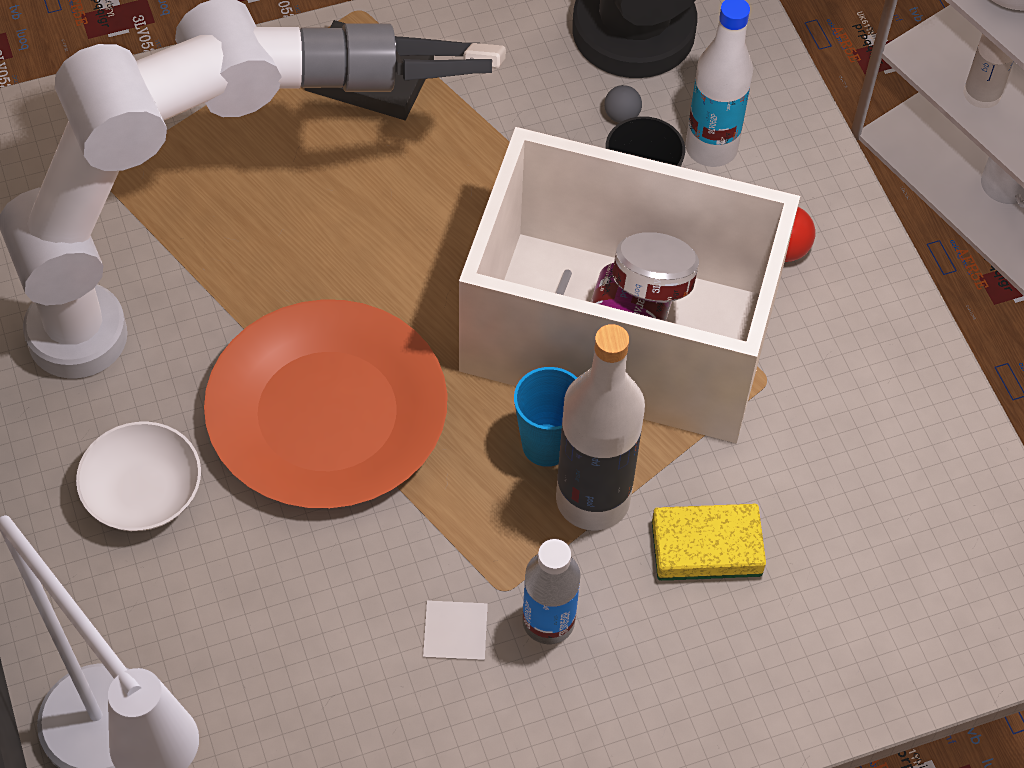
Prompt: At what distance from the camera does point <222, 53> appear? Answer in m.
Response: 1.97m

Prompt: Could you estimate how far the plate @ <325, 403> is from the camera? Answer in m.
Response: 2.12m

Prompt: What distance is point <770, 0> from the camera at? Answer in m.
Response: 2.43m

